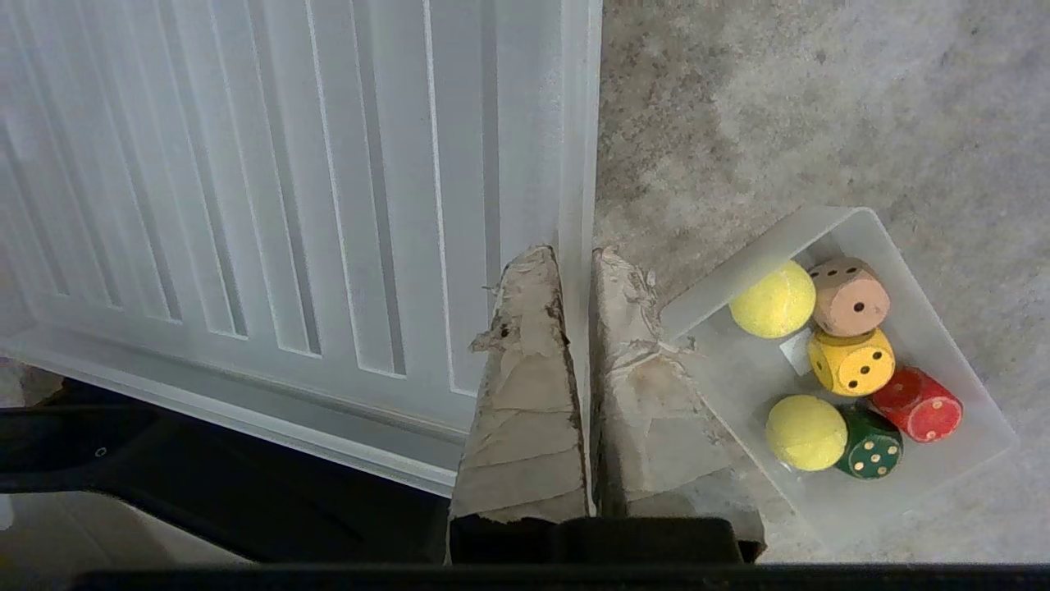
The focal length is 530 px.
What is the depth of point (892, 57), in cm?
39.3
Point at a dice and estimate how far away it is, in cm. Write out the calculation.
Pixel: (850, 362)
Opposite edges: (851, 338), (852, 397)
Size in pixels = sqrt((852 - 851)**2 + (397 - 338)**2) = 59 px
True size ~ 4.9 cm
Distance = focal length * true size / size in pixels = 530 * 4.9 / 59 = 44.0 cm
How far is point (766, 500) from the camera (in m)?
0.504
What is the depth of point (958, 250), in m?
0.435
